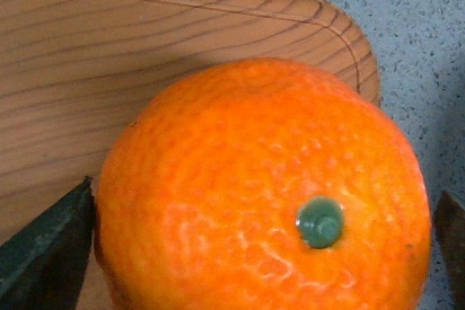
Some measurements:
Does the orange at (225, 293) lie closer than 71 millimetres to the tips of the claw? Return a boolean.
true
